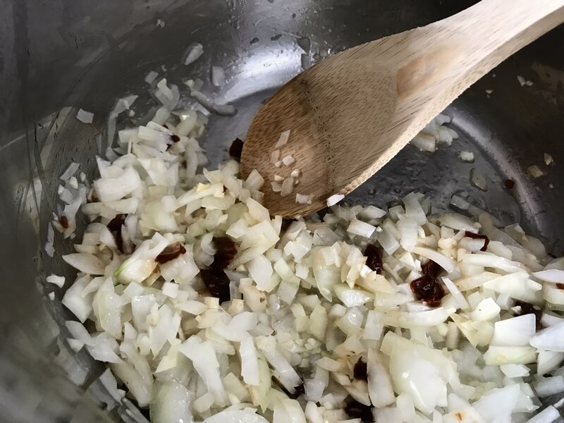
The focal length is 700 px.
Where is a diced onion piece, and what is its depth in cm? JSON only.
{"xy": [436, 258], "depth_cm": 29.3}
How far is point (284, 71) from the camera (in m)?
0.353
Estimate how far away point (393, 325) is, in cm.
27.8
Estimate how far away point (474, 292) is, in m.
0.285
